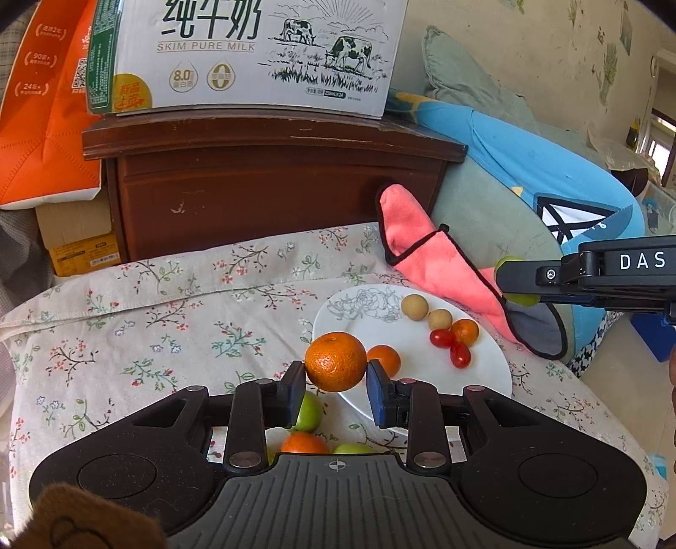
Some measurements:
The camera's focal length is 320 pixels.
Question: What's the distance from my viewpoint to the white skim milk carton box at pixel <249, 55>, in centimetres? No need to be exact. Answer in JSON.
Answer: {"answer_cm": 26}

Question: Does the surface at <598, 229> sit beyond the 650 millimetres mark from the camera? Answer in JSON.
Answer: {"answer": false}

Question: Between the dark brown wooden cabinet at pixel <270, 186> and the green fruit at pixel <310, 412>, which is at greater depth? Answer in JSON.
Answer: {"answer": "dark brown wooden cabinet"}

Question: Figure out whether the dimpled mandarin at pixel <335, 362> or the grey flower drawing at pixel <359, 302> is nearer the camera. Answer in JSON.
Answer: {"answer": "dimpled mandarin"}

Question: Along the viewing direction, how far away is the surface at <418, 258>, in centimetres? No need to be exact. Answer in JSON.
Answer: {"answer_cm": 41}

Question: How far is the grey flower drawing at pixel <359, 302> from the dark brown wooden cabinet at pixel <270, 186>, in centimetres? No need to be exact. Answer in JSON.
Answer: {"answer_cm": 16}

